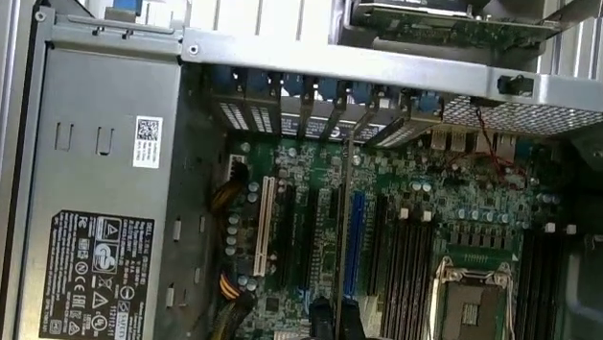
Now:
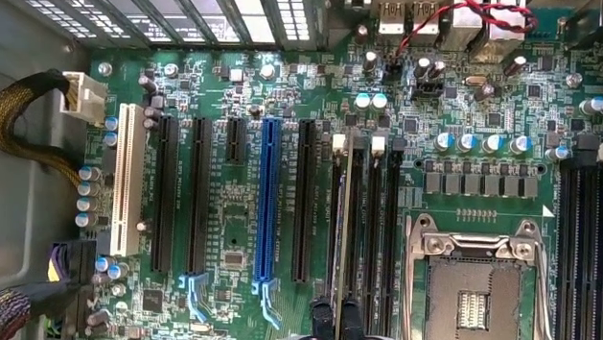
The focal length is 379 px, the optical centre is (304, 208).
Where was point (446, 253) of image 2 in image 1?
[457, 280]
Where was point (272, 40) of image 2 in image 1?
[364, 143]
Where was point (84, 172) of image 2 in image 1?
[233, 219]
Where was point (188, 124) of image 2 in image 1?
[302, 190]
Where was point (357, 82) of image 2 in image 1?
[411, 172]
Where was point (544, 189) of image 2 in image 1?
[514, 244]
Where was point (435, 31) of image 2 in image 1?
[462, 150]
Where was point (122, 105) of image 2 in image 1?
[265, 177]
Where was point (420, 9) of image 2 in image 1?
[455, 135]
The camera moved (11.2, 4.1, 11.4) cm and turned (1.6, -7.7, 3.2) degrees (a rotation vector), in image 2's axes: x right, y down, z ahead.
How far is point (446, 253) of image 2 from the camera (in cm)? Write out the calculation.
In image 1: (457, 280)
Lens distortion: small
With the camera's turn undone = (457, 280) rotated by (-1.6, 7.7, -3.2) degrees = (526, 286)
Parallax in x = 526 - 446 = 80 px
Pixels from centre = 526 - 304 = 222 px
Depth = (focal length · move right - pixels from centre · move ahead) / parallax = (379 · 11.2 - 222 · 11.4) / 80 = (4244.8 - 2530.8) / 80 = 1714 / 80 = 21.4 cm
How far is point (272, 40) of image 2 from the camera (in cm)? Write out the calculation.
In image 1: (364, 143)
Lens distortion: small
With the camera's turn undone = (364, 143) rotated by (-1.6, 7.7, -3.2) degrees = (414, 147)
Parallax in x = 414 - 272 = 142 px
Pixels from centre = 414 - 304 = 110 px
Depth = (focal length · move right - pixels from centre · move ahead) / parallax = (379 · 11.2 - 110 · 11.4) / 142 = (4244.8 - 1254) / 142 = 2990.8 / 142 = 21.1 cm
